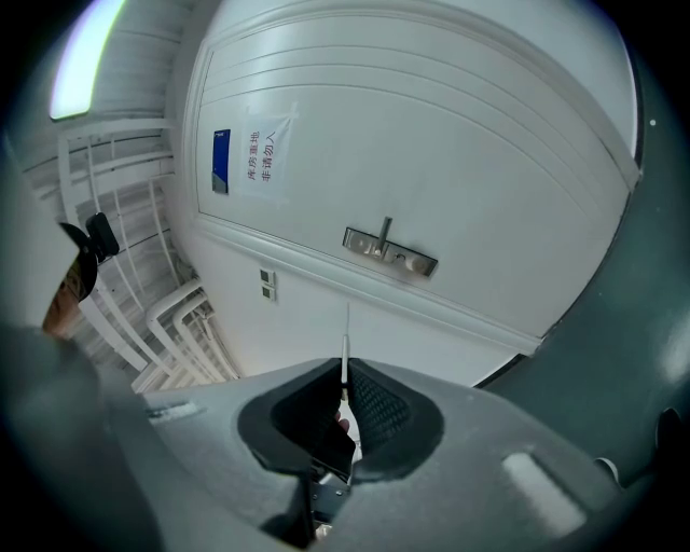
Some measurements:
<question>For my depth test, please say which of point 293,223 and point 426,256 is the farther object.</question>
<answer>point 293,223</answer>
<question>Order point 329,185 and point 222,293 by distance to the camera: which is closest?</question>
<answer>point 329,185</answer>
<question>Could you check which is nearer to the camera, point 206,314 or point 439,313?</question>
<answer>point 439,313</answer>
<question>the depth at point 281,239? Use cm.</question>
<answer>about 64.0 centimeters</answer>
